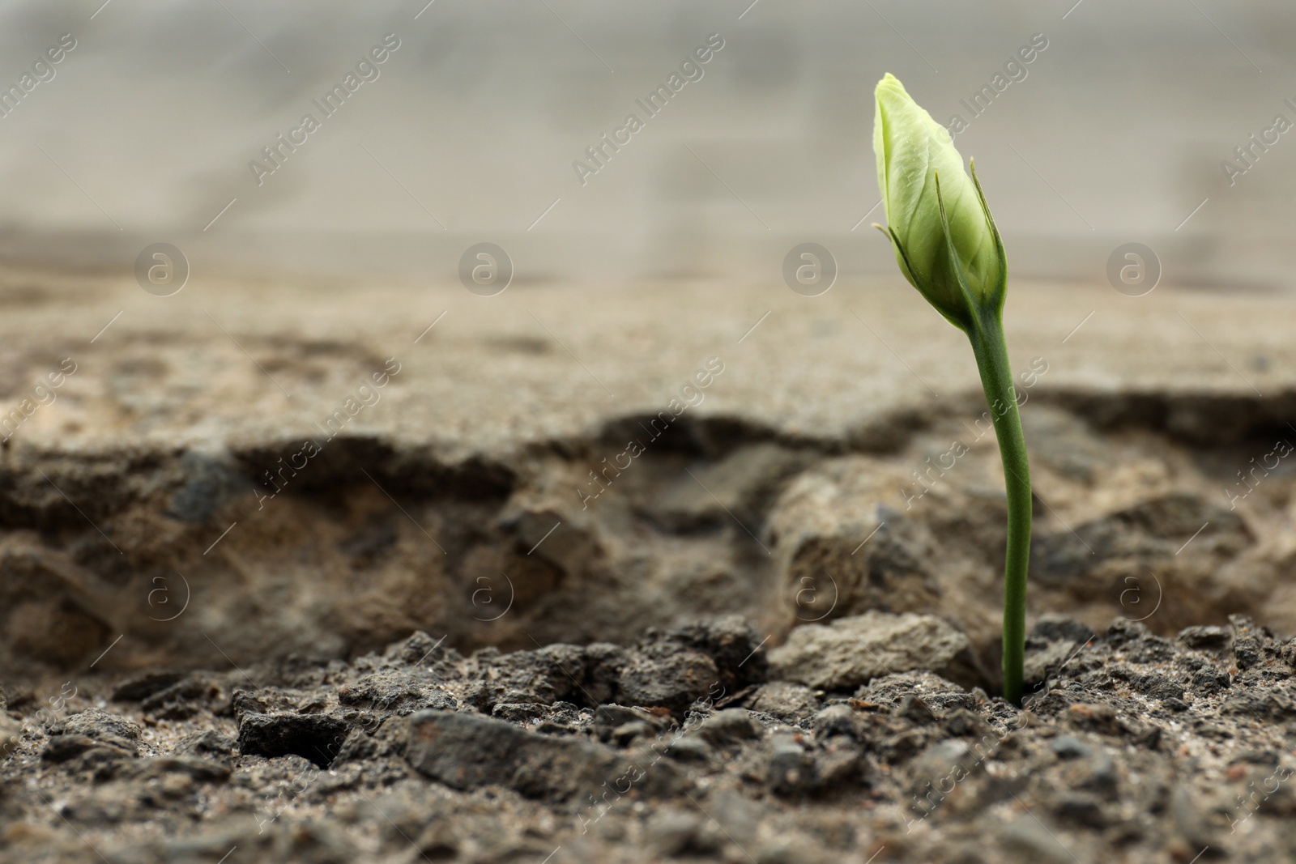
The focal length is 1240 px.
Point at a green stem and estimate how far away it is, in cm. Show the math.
Position in the image: (1015, 488)
Edges: (995, 313), (1019, 702)
Span in pixels = sqrt((1019 - 995)^2 + (702 - 313)^2) = 390 px
True span: about 5.7 cm
Distance from the camera = focal length * true span / span in pixels = 1240 * 5.7 / 390 = 18.1 cm
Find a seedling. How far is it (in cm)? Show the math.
Position in the image: (967, 300)
Edges: (889, 73), (1019, 700)
Span in pixels = sqrt((1019 - 889)^2 + (700 - 73)^2) = 640 px
True span: about 8.9 cm
Distance from the camera = focal length * true span / span in pixels = 1240 * 8.9 / 640 = 17.2 cm
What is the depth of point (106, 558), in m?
0.233
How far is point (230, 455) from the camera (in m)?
0.239
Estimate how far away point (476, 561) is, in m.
0.241
